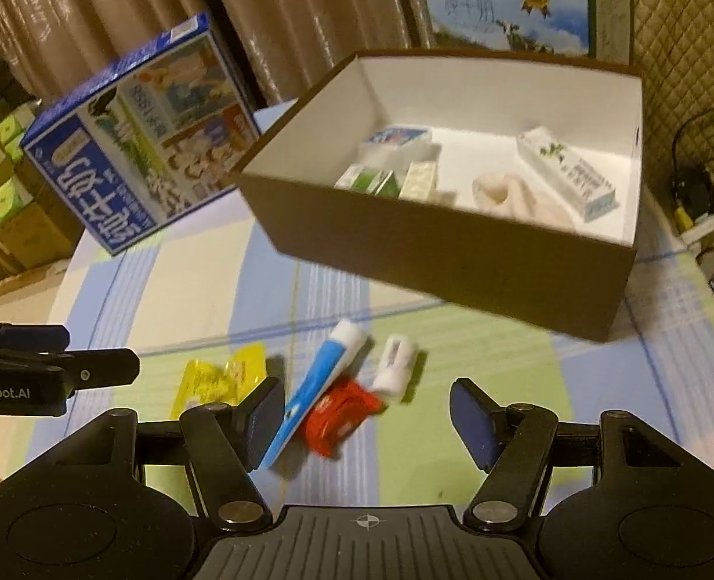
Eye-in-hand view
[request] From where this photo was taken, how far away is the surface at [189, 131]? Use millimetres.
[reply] 477 millimetres
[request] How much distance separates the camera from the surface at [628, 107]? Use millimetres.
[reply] 350 millimetres
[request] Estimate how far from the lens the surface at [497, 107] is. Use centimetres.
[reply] 44.6 centimetres
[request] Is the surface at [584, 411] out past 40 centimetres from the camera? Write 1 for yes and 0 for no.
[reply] 0
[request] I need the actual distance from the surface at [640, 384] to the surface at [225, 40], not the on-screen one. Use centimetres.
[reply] 160.3 centimetres
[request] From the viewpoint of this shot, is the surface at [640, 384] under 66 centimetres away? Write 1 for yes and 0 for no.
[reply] 1
